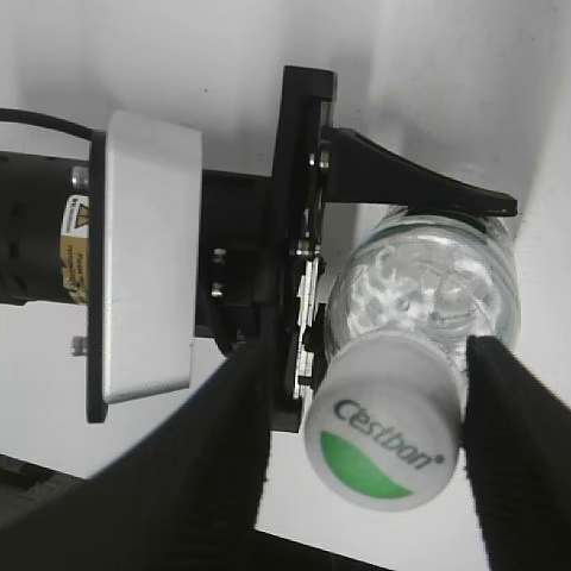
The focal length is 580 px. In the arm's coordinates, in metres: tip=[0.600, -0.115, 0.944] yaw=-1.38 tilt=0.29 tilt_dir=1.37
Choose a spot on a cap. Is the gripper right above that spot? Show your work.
Cap: at (380, 440)
Where the gripper would land: (366, 386)
Offset right in the image ≈ 0.006 m
Offset up in the image ≈ -0.003 m
Image right, in the arm's axes = (cos(yaw), sin(yaw)) = (cos(-1.38), sin(-1.38)) = (0.190, -0.982)
Image up, in the arm's axes = (-sin(yaw), cos(yaw)) = (0.982, 0.190)
Move = offset right * image right + offset up * image up = 0.006 * (0.190, -0.982) + (-0.003) * (0.982, 0.190) = (-0.002, -0.006) m
Target = tip + move = (0.600, -0.115) + (-0.002, -0.006) = (0.598, -0.121) m
Length of the move = sqrt((-0.002)^2 + (-0.006)^2) = 0.006 m
Lined up (within 0.02 m)? 0.006 < 0.02, so yes
